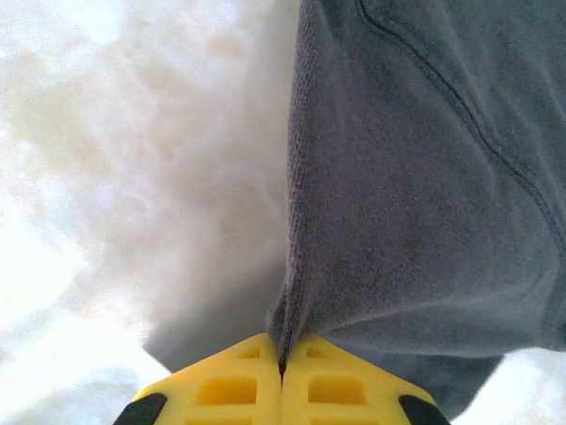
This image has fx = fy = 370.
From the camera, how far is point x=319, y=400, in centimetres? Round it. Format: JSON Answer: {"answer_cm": 7}
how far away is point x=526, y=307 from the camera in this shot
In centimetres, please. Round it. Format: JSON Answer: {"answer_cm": 19}
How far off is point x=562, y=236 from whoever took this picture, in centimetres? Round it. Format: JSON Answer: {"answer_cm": 19}
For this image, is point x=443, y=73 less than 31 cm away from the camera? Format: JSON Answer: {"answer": true}
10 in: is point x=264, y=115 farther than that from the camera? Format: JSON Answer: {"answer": false}
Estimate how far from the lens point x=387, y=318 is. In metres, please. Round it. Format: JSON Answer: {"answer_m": 0.16}
